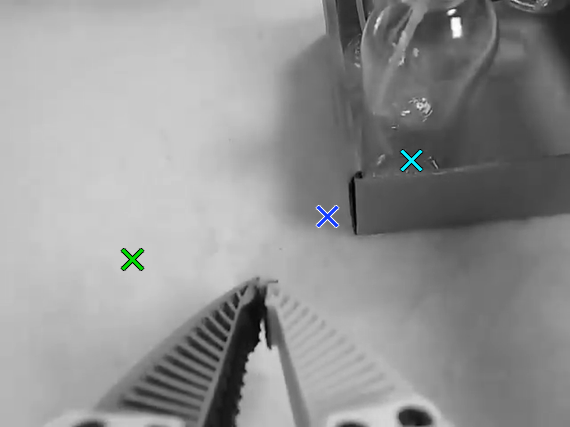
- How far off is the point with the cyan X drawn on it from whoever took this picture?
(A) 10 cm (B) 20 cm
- B
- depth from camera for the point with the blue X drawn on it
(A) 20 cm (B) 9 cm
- A
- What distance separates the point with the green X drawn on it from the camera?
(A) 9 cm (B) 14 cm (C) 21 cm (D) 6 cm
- C
